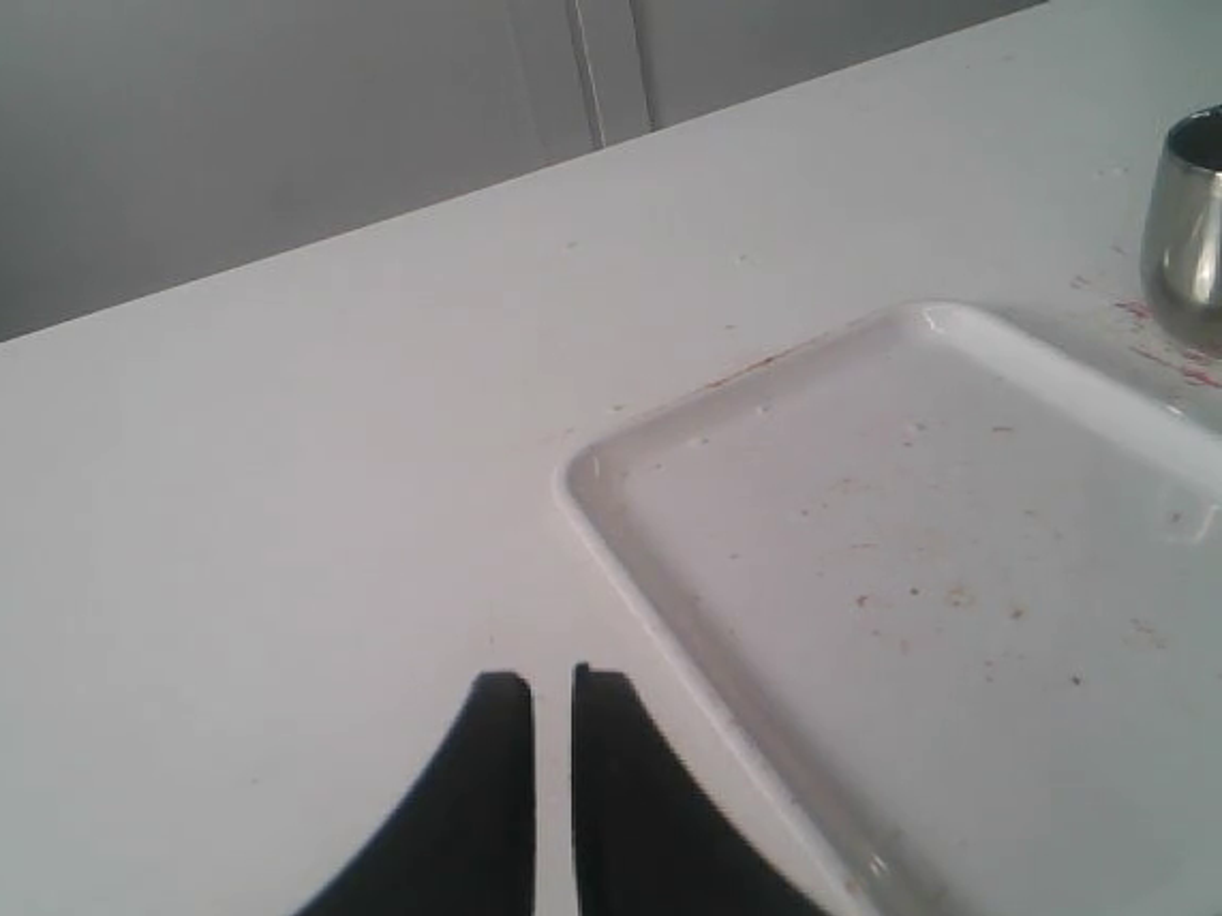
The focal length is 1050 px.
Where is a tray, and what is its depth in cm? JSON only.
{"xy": [923, 602], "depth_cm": 39.4}
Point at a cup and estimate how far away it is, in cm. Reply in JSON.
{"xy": [1195, 210], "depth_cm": 42.0}
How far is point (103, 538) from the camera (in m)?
0.516
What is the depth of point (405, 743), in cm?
39.1
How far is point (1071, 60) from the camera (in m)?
0.682
